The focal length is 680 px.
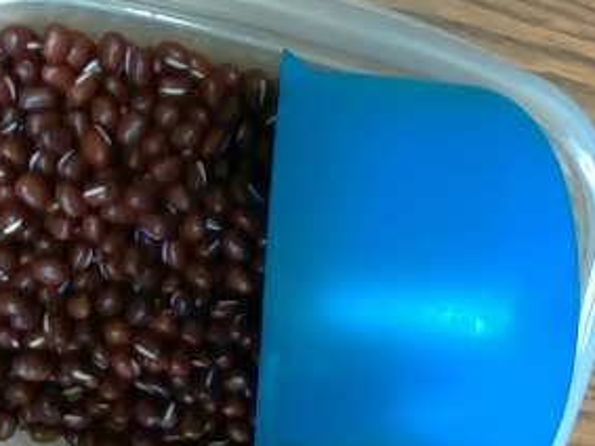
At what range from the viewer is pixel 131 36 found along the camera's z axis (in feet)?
0.47

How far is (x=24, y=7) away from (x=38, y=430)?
0.294 ft

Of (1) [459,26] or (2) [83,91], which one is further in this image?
(1) [459,26]

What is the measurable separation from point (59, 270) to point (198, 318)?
0.102 ft

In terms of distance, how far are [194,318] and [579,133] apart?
3.53 inches

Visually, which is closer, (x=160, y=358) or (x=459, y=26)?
(x=160, y=358)

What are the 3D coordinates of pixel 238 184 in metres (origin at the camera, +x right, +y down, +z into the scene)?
(-0.013, -0.008, 0.148)

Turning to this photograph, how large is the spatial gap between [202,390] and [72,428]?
0.102ft

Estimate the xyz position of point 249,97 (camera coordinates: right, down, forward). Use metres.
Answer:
(-0.011, -0.027, 0.151)

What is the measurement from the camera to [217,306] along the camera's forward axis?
5.90 inches

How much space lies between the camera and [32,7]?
0.13 metres

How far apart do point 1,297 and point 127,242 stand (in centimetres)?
2.8

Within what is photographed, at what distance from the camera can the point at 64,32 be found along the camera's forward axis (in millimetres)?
135

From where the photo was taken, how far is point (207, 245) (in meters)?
0.15

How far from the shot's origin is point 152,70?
14.3cm

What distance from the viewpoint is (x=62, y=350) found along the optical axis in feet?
0.47

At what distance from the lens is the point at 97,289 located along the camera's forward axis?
14.5 centimetres

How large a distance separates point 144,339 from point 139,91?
0.05m

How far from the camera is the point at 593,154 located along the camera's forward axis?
145 mm

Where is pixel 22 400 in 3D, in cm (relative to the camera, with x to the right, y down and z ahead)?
(-6.0, 3.9, 14.4)
